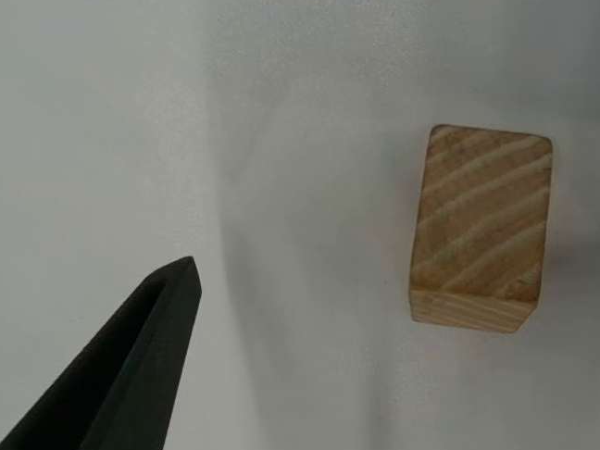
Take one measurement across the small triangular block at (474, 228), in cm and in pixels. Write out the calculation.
True size ≈ 2.5 cm
Opposite edges: (416, 221), (546, 237)
Apparent size = sqrt((546 - 416)^2 + (237 - 221)^2) = 131 px
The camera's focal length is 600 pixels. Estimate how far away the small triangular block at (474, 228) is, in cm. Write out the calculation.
Depth = focal length * true size / apparent size = 600 * 2.5 / 131 = 11.5 cm
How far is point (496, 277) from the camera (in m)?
0.117
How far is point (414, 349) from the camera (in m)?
0.153
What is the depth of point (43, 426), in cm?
7.9
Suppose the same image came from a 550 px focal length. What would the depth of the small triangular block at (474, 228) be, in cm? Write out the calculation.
Depth = focal length * true size / apparent size = 550 * 2.5 / 131 = 10.5 cm
